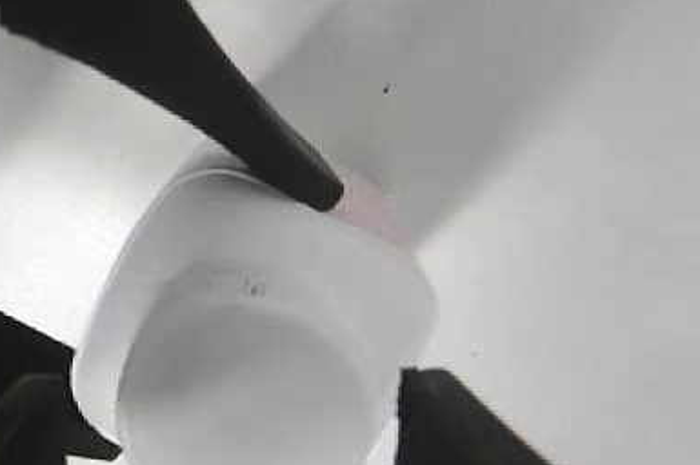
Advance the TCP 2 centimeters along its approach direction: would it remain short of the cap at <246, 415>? No
